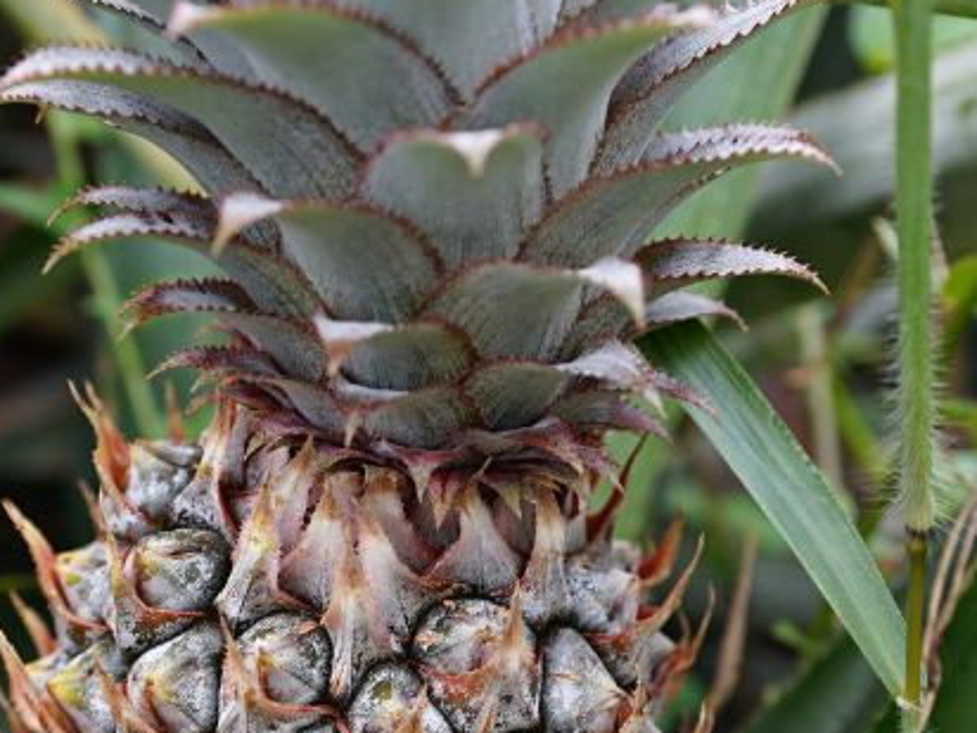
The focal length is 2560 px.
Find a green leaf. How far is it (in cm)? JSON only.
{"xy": [788, 494], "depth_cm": 38.9}
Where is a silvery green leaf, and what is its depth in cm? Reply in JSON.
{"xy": [653, 190], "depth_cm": 38.2}
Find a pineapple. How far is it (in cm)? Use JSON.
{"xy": [380, 406], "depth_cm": 37.6}
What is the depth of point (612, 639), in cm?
40.1
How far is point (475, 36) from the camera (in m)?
0.369
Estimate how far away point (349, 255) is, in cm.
37.3
